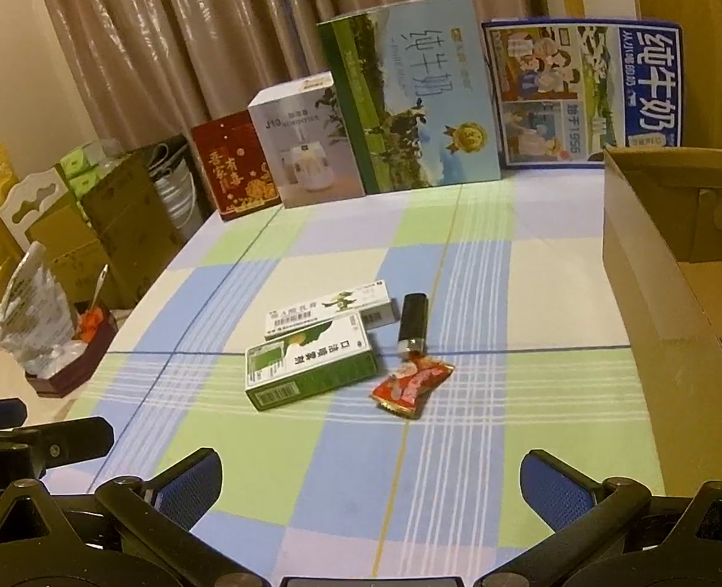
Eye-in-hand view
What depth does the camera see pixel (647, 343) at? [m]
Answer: 0.283 m
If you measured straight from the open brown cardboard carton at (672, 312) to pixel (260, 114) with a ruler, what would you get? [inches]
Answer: 22.9 in
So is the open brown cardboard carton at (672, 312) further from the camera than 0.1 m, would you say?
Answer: yes
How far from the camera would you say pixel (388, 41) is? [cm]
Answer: 52.6 cm
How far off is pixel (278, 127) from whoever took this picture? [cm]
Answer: 63.1 cm
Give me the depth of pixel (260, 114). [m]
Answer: 0.623 m
